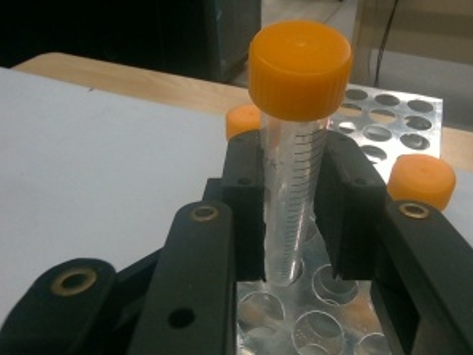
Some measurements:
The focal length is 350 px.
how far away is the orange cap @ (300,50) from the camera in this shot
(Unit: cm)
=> 6.0 cm
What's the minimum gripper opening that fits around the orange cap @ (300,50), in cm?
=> 1.8 cm
